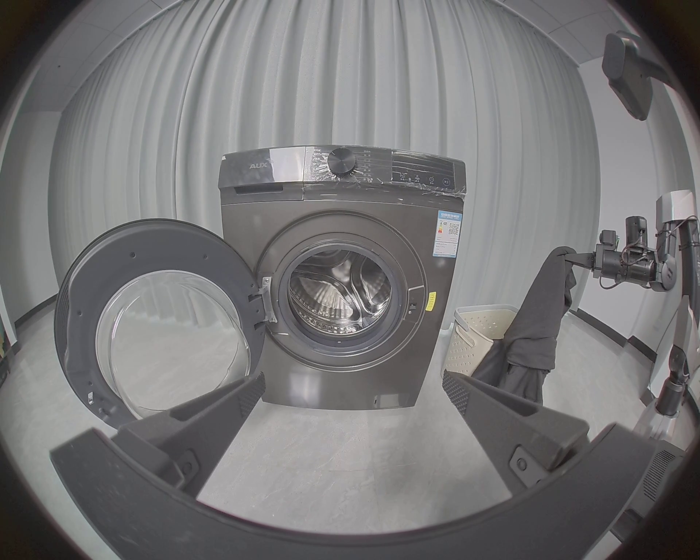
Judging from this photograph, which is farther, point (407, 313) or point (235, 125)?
point (235, 125)

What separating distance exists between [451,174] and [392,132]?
626 mm

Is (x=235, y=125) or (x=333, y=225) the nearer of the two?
(x=333, y=225)

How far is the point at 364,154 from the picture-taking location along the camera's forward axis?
369mm

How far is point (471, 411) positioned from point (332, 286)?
72.2 centimetres

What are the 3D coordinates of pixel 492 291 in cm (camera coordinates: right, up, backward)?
(98.6, -8.3, -111.5)

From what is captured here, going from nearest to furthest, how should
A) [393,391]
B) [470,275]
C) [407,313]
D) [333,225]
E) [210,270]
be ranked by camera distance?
[210,270], [333,225], [407,313], [393,391], [470,275]

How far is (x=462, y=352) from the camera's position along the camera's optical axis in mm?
649

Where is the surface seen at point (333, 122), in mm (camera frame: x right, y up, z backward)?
(-82, 811, -800)

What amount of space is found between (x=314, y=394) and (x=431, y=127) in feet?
4.387

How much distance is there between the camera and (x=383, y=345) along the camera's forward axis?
1.753 ft

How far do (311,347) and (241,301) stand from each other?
0.809 ft

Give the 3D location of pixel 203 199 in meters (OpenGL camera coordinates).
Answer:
(-0.814, 0.447, -0.847)

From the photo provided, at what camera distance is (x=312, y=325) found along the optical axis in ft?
2.008

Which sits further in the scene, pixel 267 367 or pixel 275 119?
pixel 275 119

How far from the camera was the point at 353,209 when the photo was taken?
15.98 inches

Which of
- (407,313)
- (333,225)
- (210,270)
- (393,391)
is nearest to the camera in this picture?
(210,270)

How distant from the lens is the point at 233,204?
0.398 m

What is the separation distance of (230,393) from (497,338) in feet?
3.718

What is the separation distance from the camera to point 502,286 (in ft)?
3.533

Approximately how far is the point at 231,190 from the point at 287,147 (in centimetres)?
16.8

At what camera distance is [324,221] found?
427 millimetres

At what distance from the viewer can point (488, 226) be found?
0.957 m
